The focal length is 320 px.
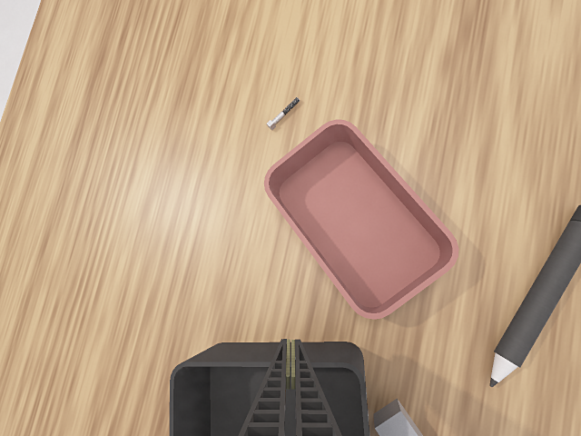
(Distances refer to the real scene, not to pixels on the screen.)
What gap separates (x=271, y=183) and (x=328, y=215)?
5.4 cm

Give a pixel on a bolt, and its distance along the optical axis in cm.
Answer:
(282, 113), 28.6 cm

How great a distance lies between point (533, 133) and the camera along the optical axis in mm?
248

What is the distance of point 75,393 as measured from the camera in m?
0.29

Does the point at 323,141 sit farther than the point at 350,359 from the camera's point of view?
Yes

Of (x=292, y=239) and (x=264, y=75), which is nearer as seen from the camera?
(x=292, y=239)

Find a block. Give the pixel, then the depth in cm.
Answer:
(395, 421), 21.7 cm

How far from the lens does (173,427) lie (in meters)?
0.21

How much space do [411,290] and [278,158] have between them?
155mm

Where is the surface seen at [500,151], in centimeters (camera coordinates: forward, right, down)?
(25.0, 16.4, -5.2)

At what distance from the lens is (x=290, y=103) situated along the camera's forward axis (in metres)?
0.29

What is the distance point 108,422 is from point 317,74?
361 mm

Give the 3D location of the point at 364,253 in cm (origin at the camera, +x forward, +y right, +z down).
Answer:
(25.7, 5.9, 2.9)

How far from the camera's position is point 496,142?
0.25 m

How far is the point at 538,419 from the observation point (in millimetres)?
219

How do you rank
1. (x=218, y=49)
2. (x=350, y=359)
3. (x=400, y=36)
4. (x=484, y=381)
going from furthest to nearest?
(x=218, y=49)
(x=400, y=36)
(x=484, y=381)
(x=350, y=359)

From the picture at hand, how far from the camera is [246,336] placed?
26.9cm

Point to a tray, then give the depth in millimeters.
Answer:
(359, 219), 262 millimeters

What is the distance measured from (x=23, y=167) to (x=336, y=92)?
1.112 ft

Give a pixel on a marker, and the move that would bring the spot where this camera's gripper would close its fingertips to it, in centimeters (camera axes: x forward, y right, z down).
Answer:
(539,302), offset (4.2, 16.7, -1.2)

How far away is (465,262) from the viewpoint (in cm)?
24.4

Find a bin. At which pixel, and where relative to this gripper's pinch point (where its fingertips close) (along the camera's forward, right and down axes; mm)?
(236, 388), offset (87, -44, 70)
